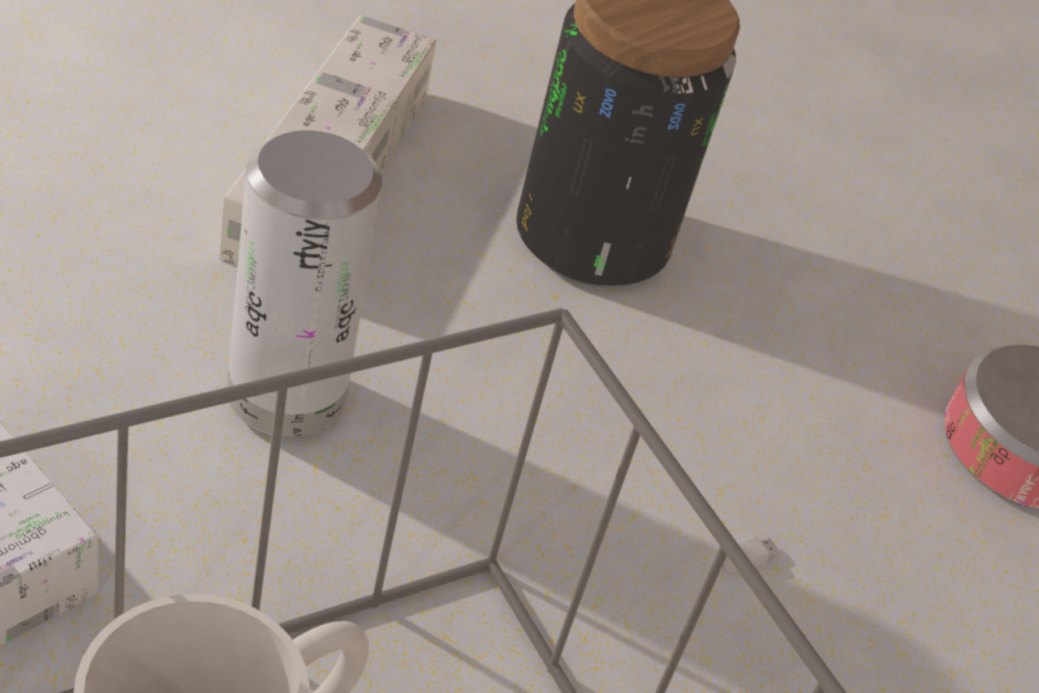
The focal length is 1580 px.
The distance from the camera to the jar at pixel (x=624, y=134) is 0.733 m.
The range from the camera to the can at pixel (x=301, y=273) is 0.622 m.
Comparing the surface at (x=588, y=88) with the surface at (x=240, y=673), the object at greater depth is the surface at (x=588, y=88).
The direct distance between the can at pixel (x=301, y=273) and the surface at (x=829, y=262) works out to 0.345 m.
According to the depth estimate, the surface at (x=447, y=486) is 0.692 m from the camera.
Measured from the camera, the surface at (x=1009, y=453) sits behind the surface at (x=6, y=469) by 0.126 m.
